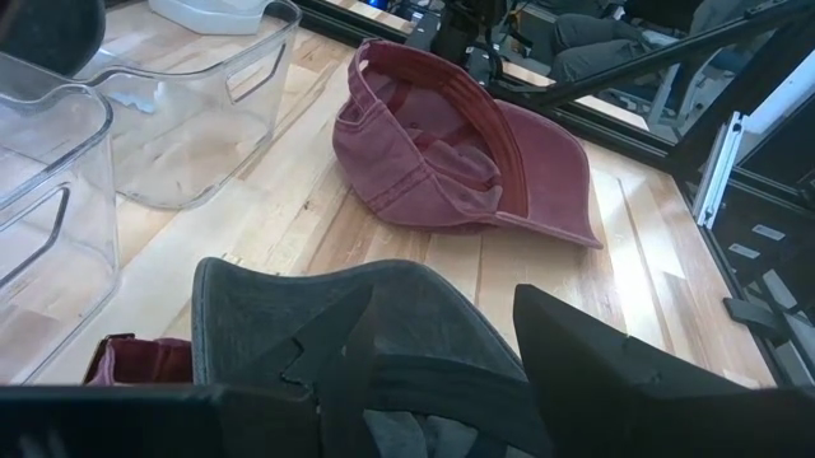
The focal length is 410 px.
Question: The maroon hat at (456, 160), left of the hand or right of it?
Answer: Right

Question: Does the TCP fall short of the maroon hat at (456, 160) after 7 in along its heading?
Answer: Yep

